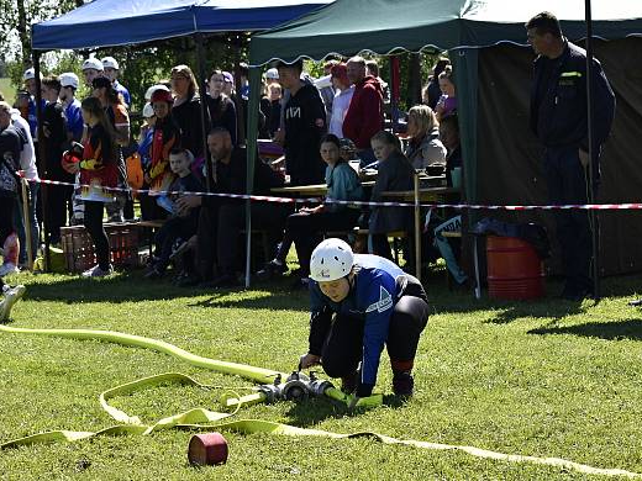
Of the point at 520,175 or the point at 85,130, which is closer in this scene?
the point at 520,175

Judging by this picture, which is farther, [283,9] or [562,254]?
[283,9]

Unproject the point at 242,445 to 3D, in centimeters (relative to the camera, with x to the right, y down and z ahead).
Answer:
(-39, 101, 797)

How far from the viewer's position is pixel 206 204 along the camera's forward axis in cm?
1550

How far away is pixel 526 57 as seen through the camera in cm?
1378

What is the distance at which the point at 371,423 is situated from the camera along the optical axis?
8419 mm

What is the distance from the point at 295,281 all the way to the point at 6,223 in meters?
3.67

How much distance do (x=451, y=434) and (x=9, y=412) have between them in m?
2.65

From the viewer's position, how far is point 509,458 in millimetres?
7441

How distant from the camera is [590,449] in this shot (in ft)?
24.9

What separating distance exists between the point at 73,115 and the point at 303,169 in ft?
13.4

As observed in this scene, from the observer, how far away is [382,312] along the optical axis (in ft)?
28.5

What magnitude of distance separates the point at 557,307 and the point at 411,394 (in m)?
3.62

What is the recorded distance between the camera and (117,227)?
17.2 metres

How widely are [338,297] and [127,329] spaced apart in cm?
424

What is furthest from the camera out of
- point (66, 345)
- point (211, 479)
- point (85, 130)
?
point (85, 130)

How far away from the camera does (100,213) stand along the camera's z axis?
54.4 ft

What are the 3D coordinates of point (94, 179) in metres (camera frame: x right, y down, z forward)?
(-2.35, -0.63, 16.73)

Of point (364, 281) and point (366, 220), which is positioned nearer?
point (364, 281)

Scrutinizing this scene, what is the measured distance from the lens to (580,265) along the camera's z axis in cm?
1294

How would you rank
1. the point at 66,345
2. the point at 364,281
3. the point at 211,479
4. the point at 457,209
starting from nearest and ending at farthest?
the point at 211,479 < the point at 364,281 < the point at 66,345 < the point at 457,209

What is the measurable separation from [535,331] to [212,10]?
19.3ft

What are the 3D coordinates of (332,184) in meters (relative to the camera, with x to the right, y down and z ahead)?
(0.11, -0.51, 14.59)
